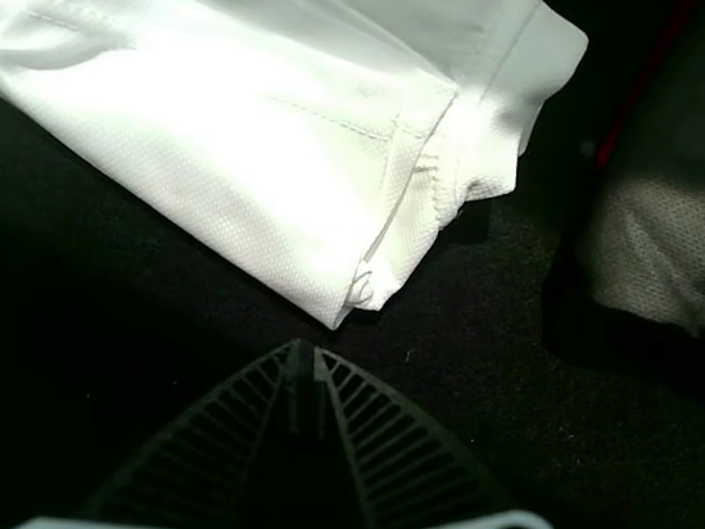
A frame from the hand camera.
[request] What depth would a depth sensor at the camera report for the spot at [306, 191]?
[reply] Around 7.2in.
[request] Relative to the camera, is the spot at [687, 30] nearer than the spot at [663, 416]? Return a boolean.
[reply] True
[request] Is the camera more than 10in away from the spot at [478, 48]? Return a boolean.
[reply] False
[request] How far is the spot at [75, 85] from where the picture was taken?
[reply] Around 7.1in.
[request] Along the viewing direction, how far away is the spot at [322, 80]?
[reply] Around 7.1in.
